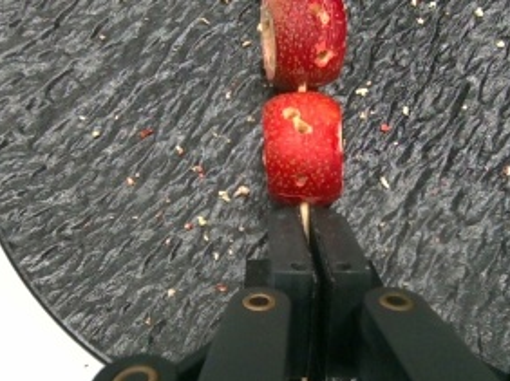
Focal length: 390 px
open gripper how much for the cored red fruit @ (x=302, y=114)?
about 2 cm
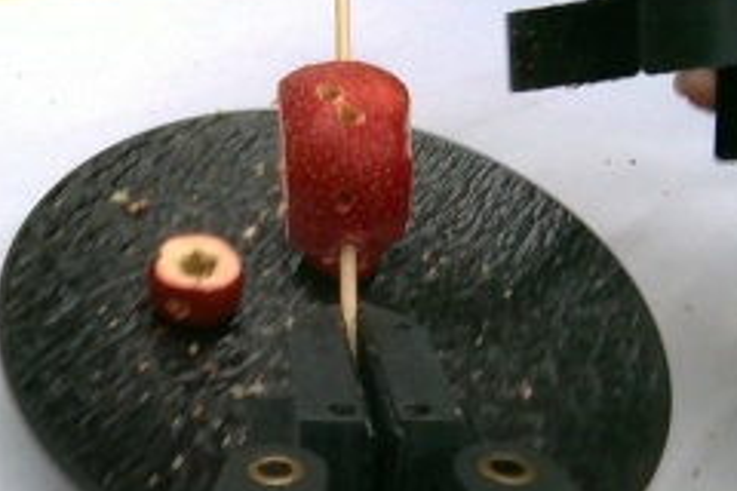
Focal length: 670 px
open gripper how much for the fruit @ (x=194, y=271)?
about 3 cm
